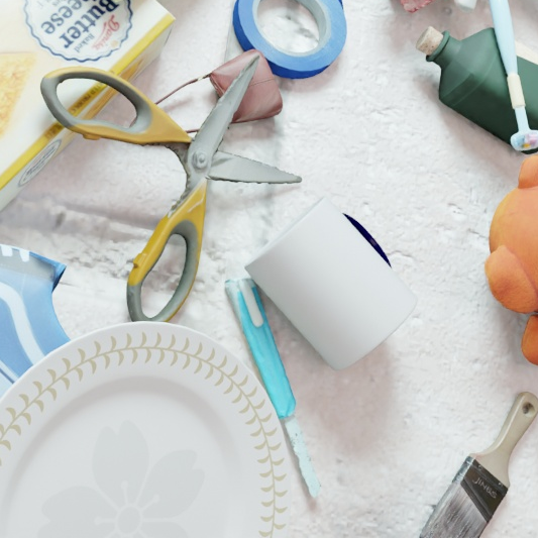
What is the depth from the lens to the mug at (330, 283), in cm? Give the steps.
Edges: (283, 231), (382, 342)
Physical size across the view ≈ 10.8 cm
Size in pixels = √((382 − 283)² + (342 − 231)²) = 149 px
Focal length ≈ 930 px
Depth = focal length × physical size ÷ size in pixels = 930 × 10.8 ÷ 149 = 67.4 cm
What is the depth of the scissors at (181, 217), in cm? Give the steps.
Edges: (67, 67), (167, 321)
Physical size across the view ≈ 19.5 cm
Size in pixels = √((167 − 67)² + (321 − 67)²) = 273 px
Depth = focal length × physical size ÷ size in pixels = 930 × 19.5 ÷ 273 = 66.4 cm
